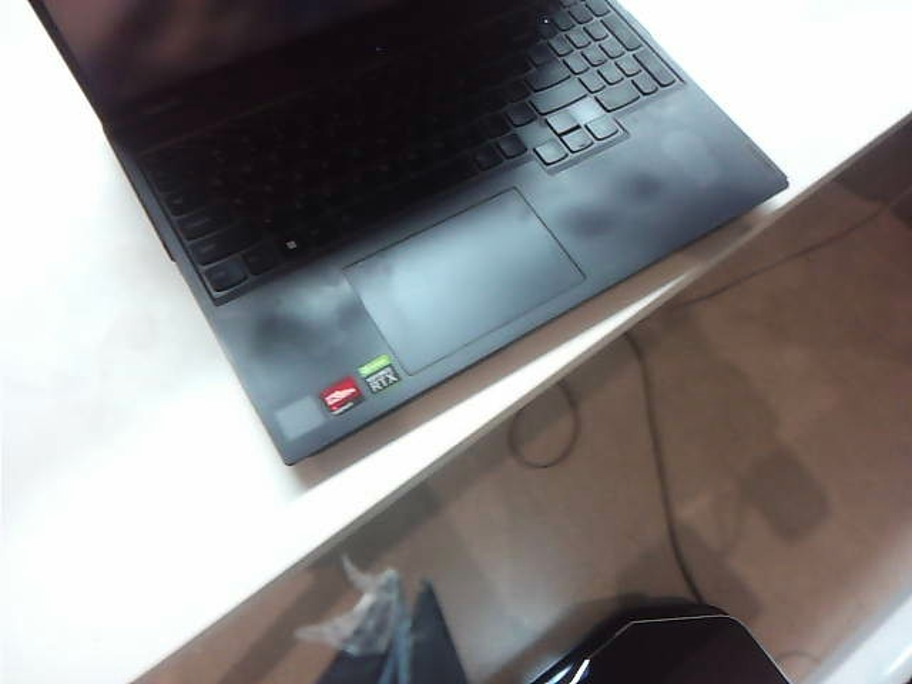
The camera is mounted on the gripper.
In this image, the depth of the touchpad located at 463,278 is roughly 37.1cm.
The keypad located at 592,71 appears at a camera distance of 44.8cm.
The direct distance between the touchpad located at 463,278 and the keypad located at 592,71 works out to 19.0cm.
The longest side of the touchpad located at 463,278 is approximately 11.9cm.
